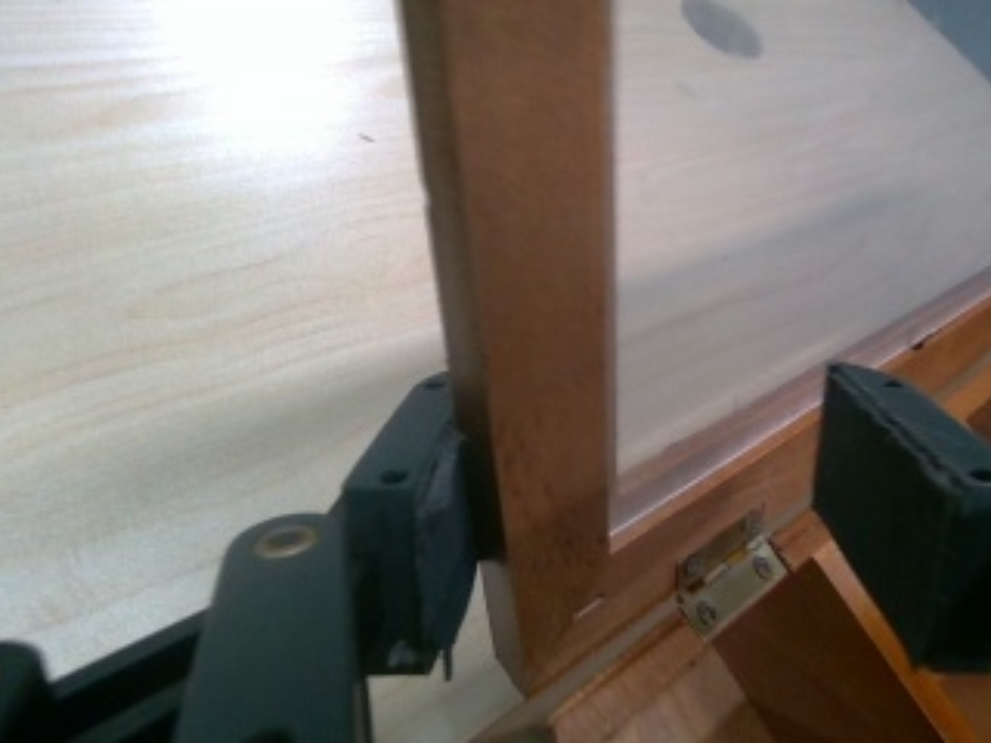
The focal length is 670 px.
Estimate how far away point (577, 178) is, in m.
0.069
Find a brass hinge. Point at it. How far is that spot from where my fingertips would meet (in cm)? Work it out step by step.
Where the fingertips would meet: pixel (649, 416), depth ≈ 11.4 cm
Brass hinge: pixel (735, 568), depth ≈ 10.9 cm
Forward = object depth - fingertip depth = 10.9 - 11.4 = -0.5 cm
Right of the fingertips ≈ 1.4 cm
Down from the fingertips ≈ 2.4 cm
Distance = sqrt(forward^2 + right^2 + down^2) = sqrt((-0.5)^2 + 1.4^2 + 2.4^2) = 2.8 cm
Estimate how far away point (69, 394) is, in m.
0.141
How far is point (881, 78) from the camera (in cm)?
10.3
